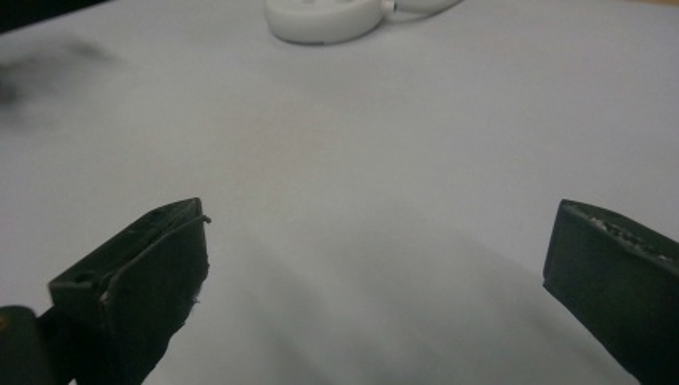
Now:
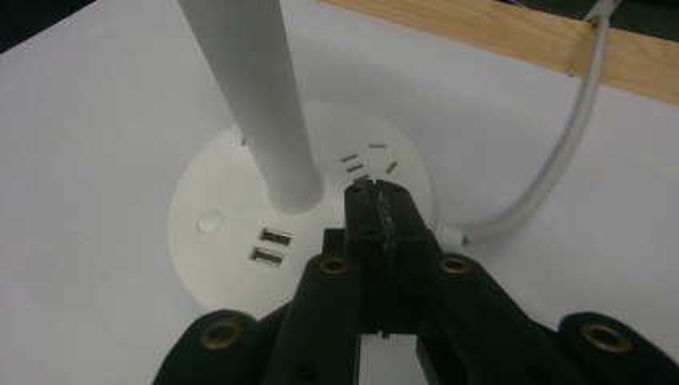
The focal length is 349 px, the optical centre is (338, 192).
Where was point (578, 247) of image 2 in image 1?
[456, 23]
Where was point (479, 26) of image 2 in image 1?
out of view
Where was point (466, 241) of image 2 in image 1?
[396, 7]
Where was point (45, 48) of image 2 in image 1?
out of view
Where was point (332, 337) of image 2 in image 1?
on the gripper
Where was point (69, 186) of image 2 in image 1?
[204, 18]
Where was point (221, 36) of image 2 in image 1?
out of view
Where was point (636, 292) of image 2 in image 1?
[476, 32]
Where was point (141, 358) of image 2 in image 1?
[245, 53]
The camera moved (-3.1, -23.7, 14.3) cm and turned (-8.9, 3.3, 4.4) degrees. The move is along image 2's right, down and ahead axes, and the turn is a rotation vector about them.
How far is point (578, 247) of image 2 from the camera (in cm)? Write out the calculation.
In image 1: (456, 23)
Lens distortion: small
Corrected for the turn = (456, 23) rotated by (8.9, -3.3, -4.4) degrees = (428, -55)
Disparity in y = -55 - 247 = -302 px
Pixels from centre = -55 - 192 = -247 px
Depth = (focal length * move down - pixels from centre * move ahead) / disparity = (349 * (-23.7) - (-247) * 14.3) / (-302) = (-8271.3 - (-3532.1)) / (-302) = -4739.2 / (-302) = 15.7 cm
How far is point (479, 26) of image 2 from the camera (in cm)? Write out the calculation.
In image 1: out of view, so can't triangulate
Depth ~ 28.6 cm
